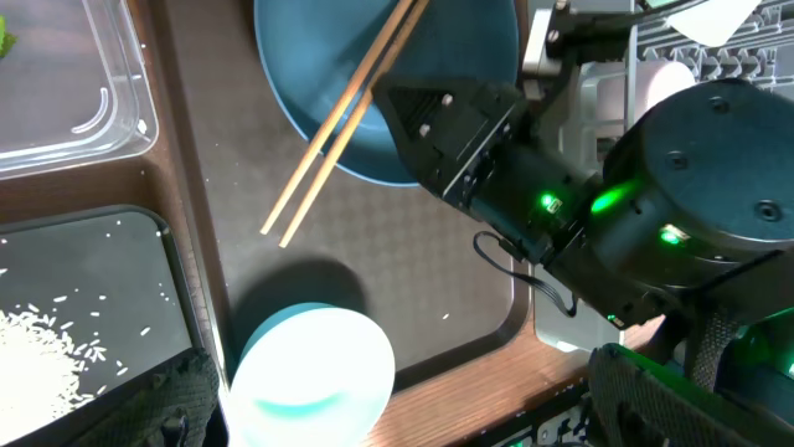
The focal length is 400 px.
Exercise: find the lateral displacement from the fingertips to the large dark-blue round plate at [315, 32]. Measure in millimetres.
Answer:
Left 61 millimetres.
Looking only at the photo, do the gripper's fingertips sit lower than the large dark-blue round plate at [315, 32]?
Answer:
Yep.
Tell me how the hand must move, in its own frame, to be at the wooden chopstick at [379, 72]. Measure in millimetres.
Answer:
Left 14 millimetres, up 45 millimetres, forward 210 millimetres.
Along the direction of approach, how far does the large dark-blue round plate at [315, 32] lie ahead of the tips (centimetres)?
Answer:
Approx. 25.2 centimetres.
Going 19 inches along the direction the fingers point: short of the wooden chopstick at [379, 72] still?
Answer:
Nope.
